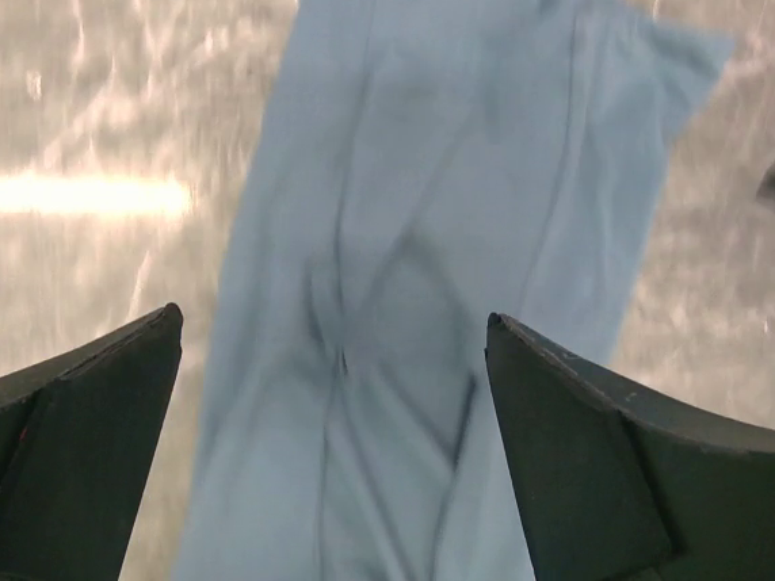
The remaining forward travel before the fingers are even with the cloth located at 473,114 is 21.2 cm.
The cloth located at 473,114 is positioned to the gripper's right.
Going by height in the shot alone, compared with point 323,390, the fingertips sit higher.
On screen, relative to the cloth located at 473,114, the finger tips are lower.
